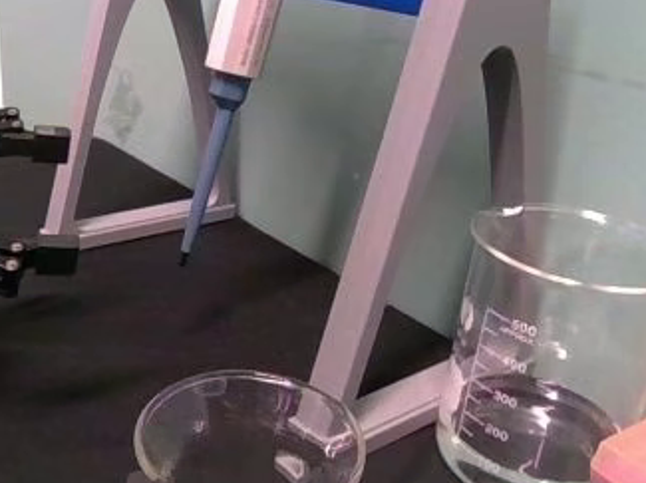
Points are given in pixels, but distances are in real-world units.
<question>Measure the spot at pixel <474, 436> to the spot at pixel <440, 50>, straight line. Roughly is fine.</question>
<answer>~17 cm.</answer>
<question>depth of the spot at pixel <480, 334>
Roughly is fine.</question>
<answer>~35 cm.</answer>
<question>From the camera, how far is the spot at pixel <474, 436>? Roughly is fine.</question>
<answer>~36 cm.</answer>
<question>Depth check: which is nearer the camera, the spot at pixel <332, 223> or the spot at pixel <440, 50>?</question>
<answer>The spot at pixel <440, 50>.</answer>
